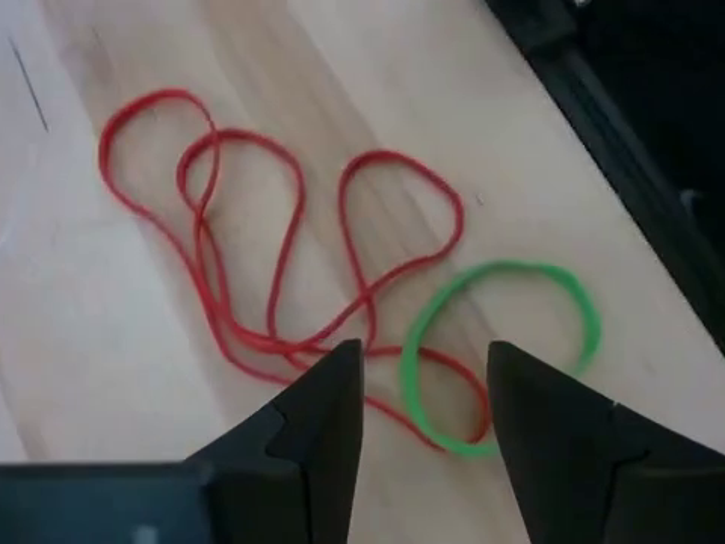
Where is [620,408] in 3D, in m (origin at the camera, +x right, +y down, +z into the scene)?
(0.039, 0.021, 0.072)

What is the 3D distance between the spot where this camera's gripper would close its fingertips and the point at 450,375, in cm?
3.4

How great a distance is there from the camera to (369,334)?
13.9cm

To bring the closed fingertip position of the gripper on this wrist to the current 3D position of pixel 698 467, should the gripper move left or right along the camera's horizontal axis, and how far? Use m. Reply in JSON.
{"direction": "right", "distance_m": 0.024}

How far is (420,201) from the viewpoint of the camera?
15.4 centimetres

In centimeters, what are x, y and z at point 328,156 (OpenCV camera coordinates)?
(-1.1, -3.6, 15.5)

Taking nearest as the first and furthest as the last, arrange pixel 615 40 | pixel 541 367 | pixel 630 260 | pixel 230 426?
pixel 541 367 < pixel 230 426 < pixel 630 260 < pixel 615 40

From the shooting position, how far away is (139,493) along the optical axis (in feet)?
0.117

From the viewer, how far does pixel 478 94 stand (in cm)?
16.7

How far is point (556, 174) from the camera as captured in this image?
0.528 ft

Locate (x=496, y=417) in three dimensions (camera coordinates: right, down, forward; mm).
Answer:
(27, 30, 98)

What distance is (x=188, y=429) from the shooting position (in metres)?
0.130

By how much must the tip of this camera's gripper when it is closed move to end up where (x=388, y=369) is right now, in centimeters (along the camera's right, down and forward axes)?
(-0.7, 0.8, 2.9)

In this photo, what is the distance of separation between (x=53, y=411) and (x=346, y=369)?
0.088 meters

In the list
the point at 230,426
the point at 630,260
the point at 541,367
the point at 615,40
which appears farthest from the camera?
the point at 615,40

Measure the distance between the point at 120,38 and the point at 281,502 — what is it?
163 millimetres

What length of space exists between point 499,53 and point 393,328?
0.107 meters

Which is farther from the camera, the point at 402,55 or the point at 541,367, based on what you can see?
the point at 402,55

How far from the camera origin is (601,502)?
60mm

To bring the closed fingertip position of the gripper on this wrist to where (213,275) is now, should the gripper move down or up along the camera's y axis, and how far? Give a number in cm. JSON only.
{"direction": "up", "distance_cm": 1.9}

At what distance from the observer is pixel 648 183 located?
16.3cm

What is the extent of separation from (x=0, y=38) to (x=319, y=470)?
0.172 metres

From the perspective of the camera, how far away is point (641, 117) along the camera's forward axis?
0.559ft

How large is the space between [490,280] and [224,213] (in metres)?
0.082

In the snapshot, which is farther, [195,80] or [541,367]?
[195,80]

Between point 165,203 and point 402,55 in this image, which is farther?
point 402,55

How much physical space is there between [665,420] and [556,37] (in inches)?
5.29
